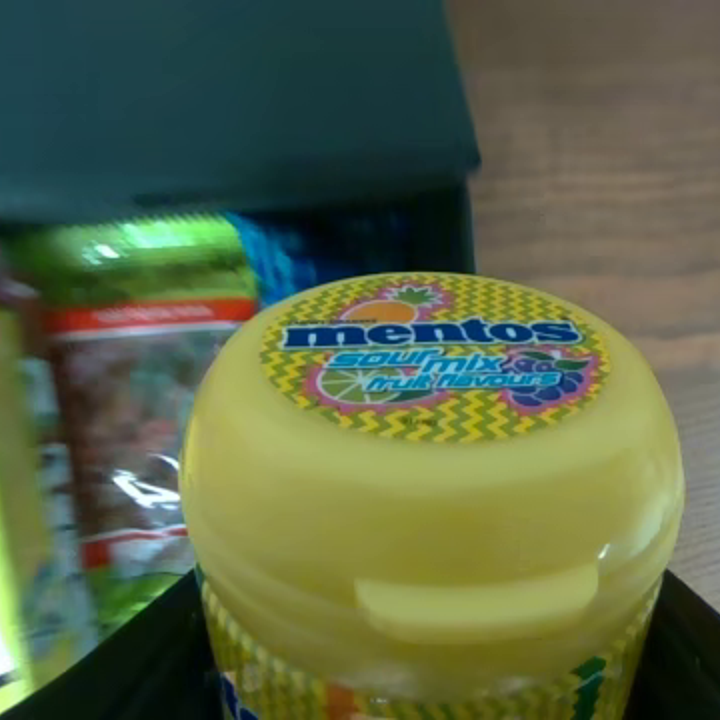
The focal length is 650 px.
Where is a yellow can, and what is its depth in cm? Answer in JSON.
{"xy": [433, 483], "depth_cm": 5.9}
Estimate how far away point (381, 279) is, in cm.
9.4
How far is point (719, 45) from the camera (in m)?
0.25
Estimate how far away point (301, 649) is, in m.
0.06
